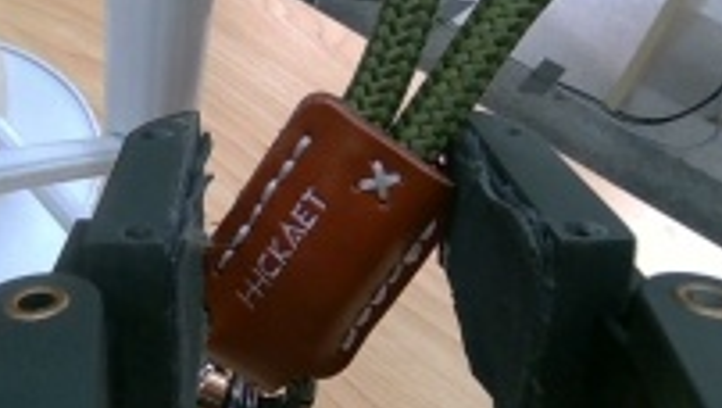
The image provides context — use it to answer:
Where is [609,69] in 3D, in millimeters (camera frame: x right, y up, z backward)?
(505, 280, -1657)

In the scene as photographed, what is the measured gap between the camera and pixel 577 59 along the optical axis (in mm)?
1653

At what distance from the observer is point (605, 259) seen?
0.076 meters

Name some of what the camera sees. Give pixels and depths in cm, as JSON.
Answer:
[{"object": "short white peg", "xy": [33, 170], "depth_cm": 12.0}]

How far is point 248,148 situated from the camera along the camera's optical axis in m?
0.352

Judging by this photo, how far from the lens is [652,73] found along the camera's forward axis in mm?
1671

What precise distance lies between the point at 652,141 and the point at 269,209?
1.541 m

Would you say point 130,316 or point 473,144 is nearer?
point 130,316

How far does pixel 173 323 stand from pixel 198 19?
7.6 centimetres

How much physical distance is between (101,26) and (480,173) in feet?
1.136

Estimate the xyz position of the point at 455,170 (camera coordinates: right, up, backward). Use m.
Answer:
(0.011, 0.004, -0.092)

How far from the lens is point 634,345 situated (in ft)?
0.244

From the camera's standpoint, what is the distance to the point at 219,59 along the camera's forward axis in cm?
38.9

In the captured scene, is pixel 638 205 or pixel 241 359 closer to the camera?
pixel 241 359

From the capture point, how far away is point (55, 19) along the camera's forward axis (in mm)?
382

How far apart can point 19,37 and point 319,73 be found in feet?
0.504

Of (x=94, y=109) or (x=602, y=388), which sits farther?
(x=94, y=109)

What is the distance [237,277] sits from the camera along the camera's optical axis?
0.092 meters
